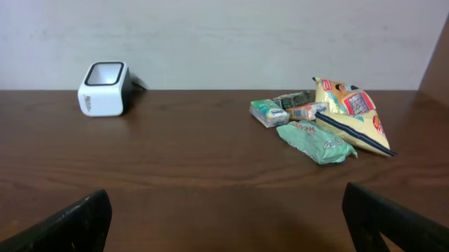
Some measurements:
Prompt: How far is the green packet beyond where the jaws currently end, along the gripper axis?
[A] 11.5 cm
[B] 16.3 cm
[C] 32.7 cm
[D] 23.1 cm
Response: [D] 23.1 cm

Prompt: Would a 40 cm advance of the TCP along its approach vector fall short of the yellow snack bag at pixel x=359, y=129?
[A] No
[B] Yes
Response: [A] No

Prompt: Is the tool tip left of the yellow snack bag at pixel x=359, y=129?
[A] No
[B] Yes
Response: [B] Yes

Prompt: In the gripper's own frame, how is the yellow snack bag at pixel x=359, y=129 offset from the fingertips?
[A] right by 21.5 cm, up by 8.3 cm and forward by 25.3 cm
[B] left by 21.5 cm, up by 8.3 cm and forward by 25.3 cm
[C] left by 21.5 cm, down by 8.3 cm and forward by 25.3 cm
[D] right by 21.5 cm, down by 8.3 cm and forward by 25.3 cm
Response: [D] right by 21.5 cm, down by 8.3 cm and forward by 25.3 cm

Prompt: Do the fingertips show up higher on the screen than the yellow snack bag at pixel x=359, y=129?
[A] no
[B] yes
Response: [A] no

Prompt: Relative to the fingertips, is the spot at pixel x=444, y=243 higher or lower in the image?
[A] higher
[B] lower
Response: [B] lower

